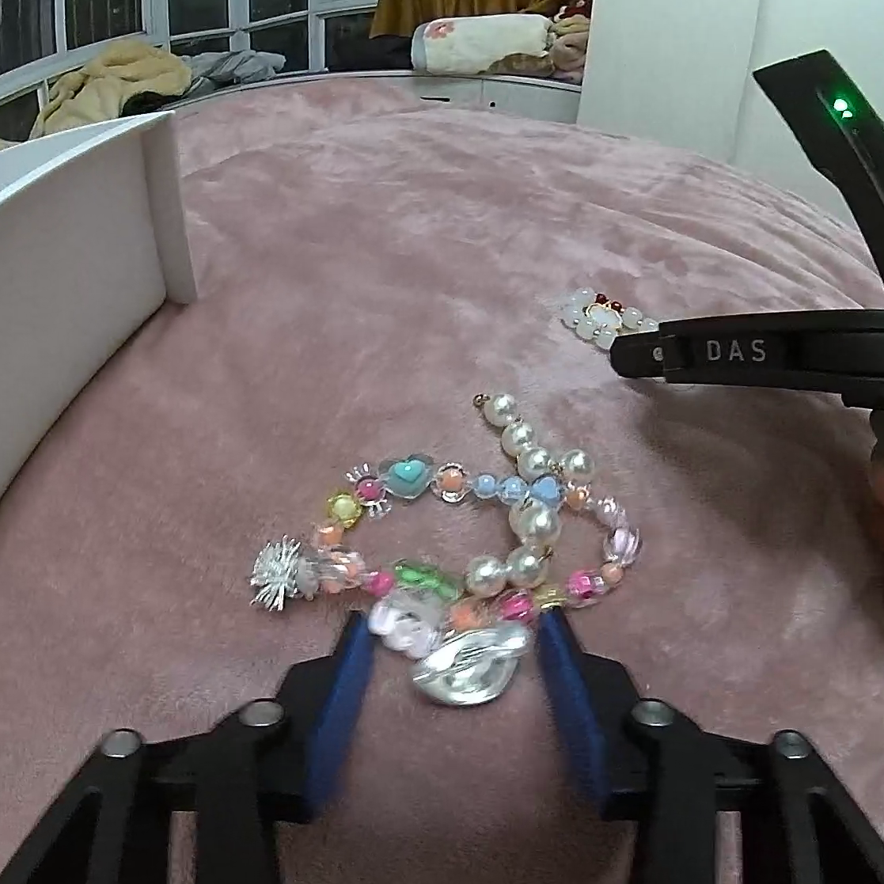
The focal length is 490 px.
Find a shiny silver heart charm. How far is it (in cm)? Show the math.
Position in the image: (473, 668)
Endpoints: (417, 686), (526, 650)
Size in the image = √((526 - 417)² + (686 - 650)²) = 115 px
Physical size ≈ 2.8 cm
Depth = focal length × physical size / size in the image = 490 × 2.8 / 115 = 11.9 cm
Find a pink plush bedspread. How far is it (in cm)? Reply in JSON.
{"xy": [385, 250], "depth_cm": 22.2}
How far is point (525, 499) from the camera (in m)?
0.138
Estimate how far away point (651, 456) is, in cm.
15.1
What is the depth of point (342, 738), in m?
0.085
